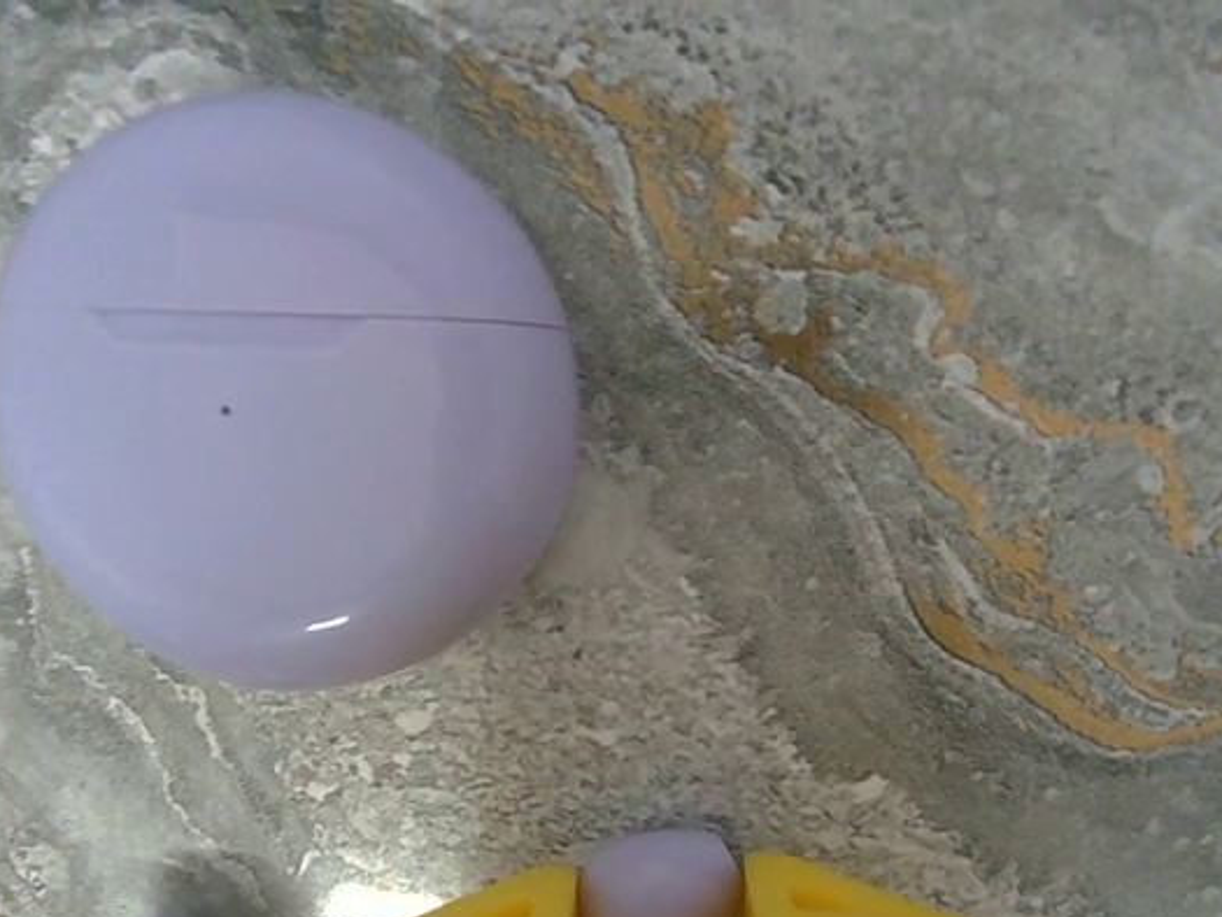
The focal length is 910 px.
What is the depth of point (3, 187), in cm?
8.8
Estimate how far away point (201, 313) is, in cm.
6.9
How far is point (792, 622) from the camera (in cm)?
8.9
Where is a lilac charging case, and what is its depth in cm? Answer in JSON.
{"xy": [287, 406], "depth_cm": 6.9}
